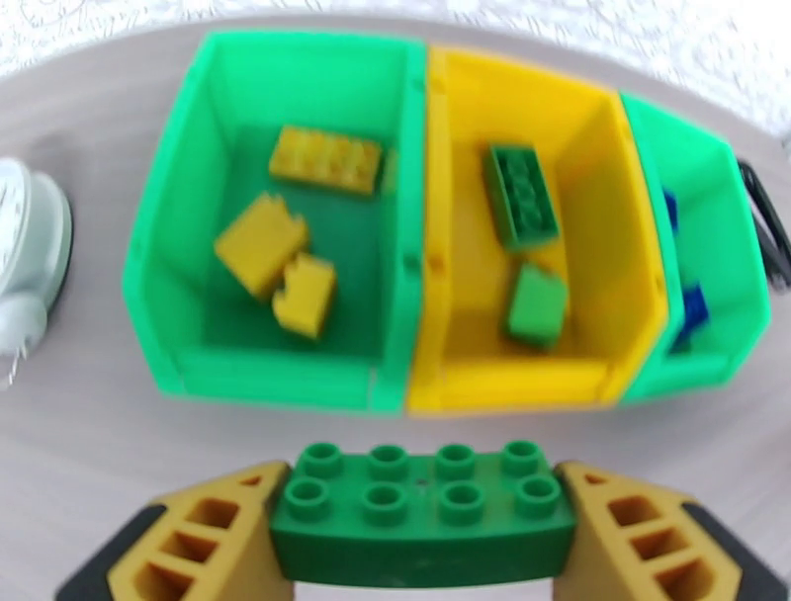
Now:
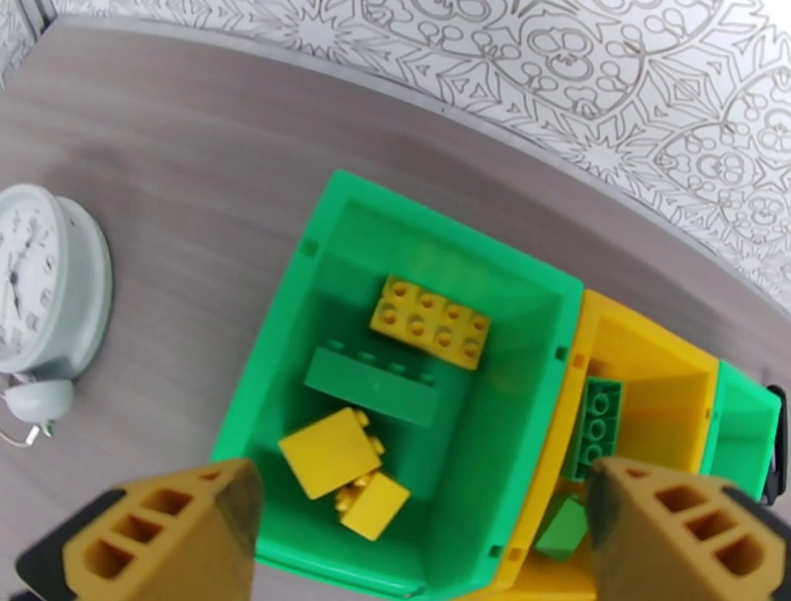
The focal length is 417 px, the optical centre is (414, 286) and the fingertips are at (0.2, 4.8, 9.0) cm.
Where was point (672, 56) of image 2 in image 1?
out of view
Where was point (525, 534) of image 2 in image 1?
[438, 239]
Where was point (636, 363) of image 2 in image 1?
[541, 125]
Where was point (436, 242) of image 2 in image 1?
[290, 51]
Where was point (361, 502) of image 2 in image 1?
[290, 288]
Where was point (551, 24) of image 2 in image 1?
out of view
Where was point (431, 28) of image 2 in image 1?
out of view
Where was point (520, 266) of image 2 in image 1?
[361, 42]
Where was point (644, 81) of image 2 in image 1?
out of view
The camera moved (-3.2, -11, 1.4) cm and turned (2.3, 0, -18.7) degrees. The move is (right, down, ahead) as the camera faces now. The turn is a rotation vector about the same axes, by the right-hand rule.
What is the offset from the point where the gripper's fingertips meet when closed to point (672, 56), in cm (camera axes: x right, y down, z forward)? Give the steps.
In image 1: out of view, so can't triangulate
Estimated depth ≈ 18.5 cm
Right of the camera ≈ 16.1 cm
Down from the camera ≈ -14.3 cm
From the fingertips = (right, down, depth) − fingertips = (16.1, -14.3, 18.5) − (0.2, 4.8, 9.0) = (15.9, -19.1, 9.5) cm
Between the fingers? no
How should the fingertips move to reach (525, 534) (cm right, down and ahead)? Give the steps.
In image 1: (438, 239)
Lens distortion: too large to triangulate
Estimated depth ≈ 14.4 cm
Right of the camera ≈ 4.6 cm
Down from the camera ≈ 10.3 cm
From the fingertips = (right, down, depth) − fingertips = (4.6, 10.3, 14.4) − (0.2, 4.8, 9.0) = (4.4, 5.5, 5.4) cm
Between the fingers? no
